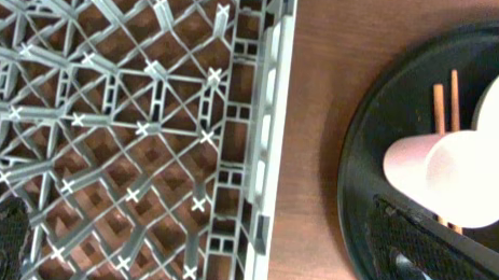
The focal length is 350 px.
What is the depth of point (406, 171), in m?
0.315
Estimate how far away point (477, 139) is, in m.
0.285
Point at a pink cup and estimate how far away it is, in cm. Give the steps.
Position in the image: (449, 170)
Opposite edges: (448, 134), (448, 220)
Span in the image = 220 - 134 = 86 px
Actual span ≈ 7.0 cm
Distance = focal length × actual span / span in the image = 350 × 7.0 / 86 = 28.5 cm
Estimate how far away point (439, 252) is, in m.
0.068
